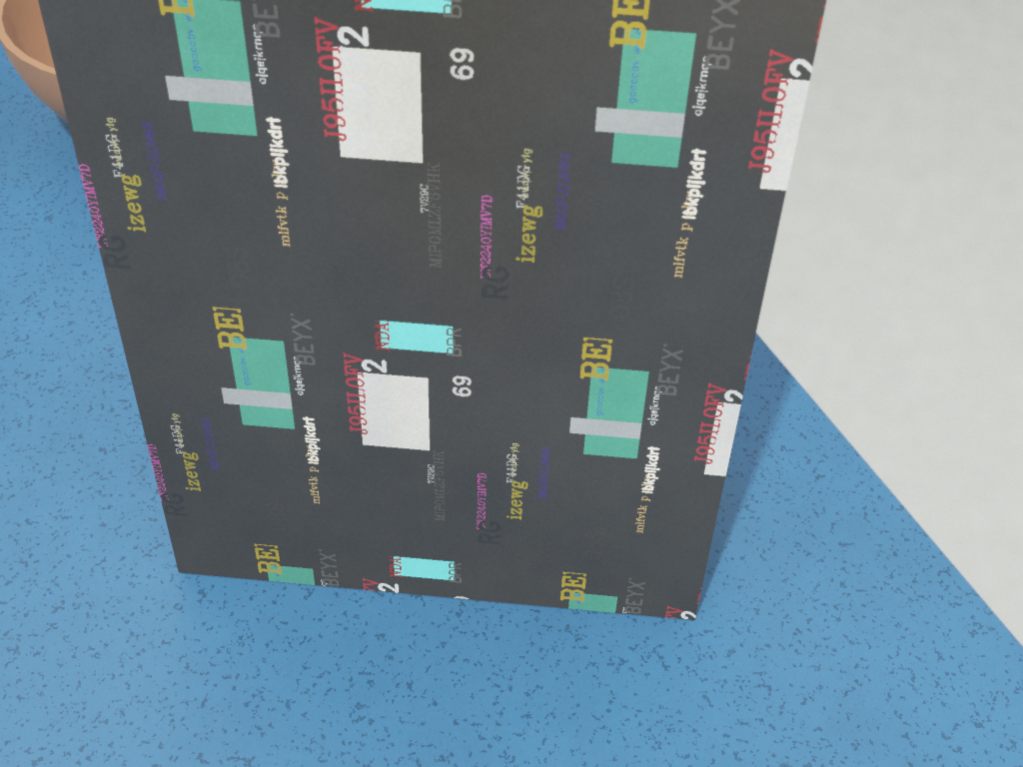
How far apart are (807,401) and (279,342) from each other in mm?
192

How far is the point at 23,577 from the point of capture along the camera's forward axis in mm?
352

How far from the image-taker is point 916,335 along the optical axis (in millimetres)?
1750

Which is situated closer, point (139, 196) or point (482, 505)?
point (139, 196)

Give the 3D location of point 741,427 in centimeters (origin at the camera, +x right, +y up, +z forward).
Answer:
(7.3, -1.4, 40.2)

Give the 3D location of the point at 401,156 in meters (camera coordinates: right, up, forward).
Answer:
(-0.022, 0.045, 0.252)

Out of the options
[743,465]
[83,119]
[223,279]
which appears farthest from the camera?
[743,465]

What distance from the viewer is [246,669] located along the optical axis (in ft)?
1.092

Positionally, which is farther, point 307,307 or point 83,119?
point 307,307

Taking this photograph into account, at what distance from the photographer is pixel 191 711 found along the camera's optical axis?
0.323 meters

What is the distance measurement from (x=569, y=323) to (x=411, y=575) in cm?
10.2

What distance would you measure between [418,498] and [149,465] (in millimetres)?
105

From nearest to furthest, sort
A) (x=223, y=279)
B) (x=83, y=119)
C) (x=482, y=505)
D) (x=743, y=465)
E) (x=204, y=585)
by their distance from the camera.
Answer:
(x=83, y=119), (x=223, y=279), (x=482, y=505), (x=204, y=585), (x=743, y=465)

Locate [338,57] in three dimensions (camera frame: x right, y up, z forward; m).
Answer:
(-0.032, 0.061, 0.239)

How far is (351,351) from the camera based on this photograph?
0.290 m

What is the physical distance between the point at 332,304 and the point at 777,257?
165.2 centimetres

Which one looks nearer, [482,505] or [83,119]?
[83,119]

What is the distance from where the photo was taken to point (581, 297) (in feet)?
0.895

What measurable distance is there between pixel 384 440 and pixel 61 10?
0.122 metres

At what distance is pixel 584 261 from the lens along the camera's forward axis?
0.873 feet

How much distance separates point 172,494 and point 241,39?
0.449 ft

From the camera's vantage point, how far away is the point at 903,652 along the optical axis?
13.48 inches

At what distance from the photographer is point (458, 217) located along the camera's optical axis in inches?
10.29
